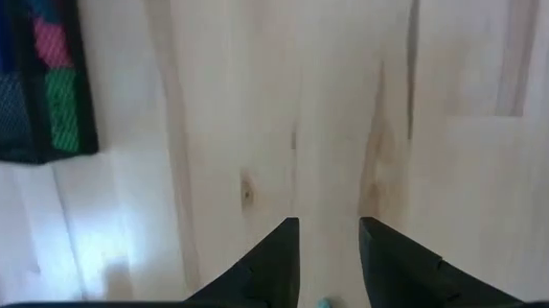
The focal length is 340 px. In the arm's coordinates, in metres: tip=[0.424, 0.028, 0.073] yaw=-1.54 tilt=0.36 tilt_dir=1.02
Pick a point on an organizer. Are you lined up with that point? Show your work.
Organizer: pixel (24, 76)
Going straight down, the gripper lands at: (357, 193)
Gap right in the picture ~ -0.184 m
Gap up in the picture ~ 0.062 m
Picture right, in the arm's axes = (cos(yaw), sin(yaw)) = (cos(-1.54), sin(-1.54)) = (0.031, -1.000)
Picture up, in the arm's axes = (-sin(yaw), cos(yaw)) = (1.000, 0.031)
Move = gap right * picture right + gap up * picture up = -0.184 * (0.031, -1.000) + 0.062 * (1.000, 0.031) = (0.056, 0.186) m
Target = tip + move = (0.424, 0.028) + (0.056, 0.186) = (0.480, 0.214) m
Distance to move = sqrt(0.056**2 + 0.186**2) = 0.194 m
Lined up (within 0.02 m)? 0.194 >= 0.02, so no
